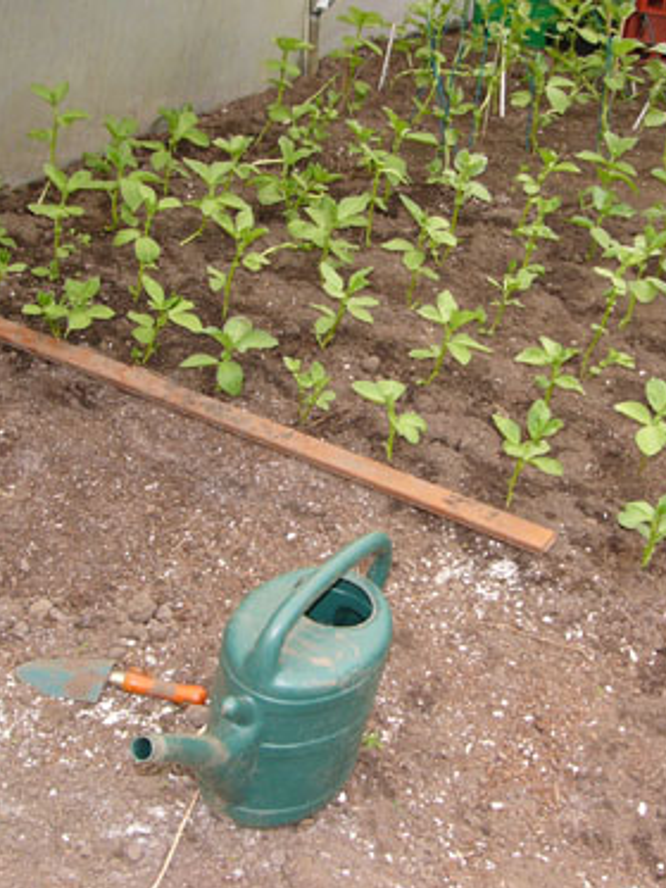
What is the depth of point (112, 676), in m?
1.698
